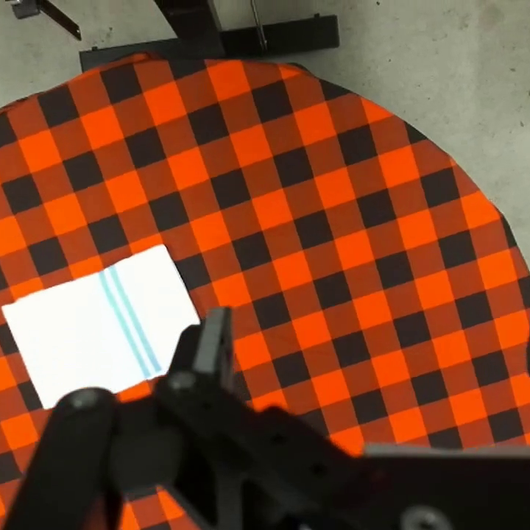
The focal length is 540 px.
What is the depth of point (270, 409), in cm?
9.9
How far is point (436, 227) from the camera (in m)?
0.67
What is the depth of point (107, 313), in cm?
68.7
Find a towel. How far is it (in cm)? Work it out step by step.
Location: (78, 338)
Opposite edges: (24, 362), (189, 299)
Size in pixels = sqrt((189 - 24)^2 + (362 - 299)^2) = 177 px
True size ≈ 23.0 cm
Distance = focal length * true size / size in pixels = 540 * 23.0 / 177 = 70.2 cm
